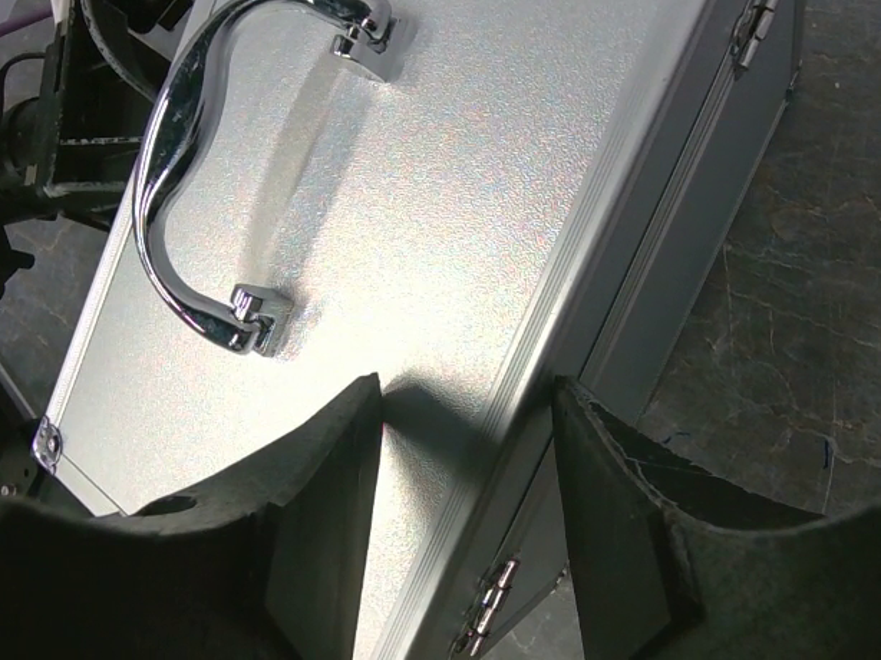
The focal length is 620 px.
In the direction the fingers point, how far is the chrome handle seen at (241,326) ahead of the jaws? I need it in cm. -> That'd be 2.0 cm.
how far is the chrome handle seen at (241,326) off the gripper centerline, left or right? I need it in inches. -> Best guess: 2.3 in left.
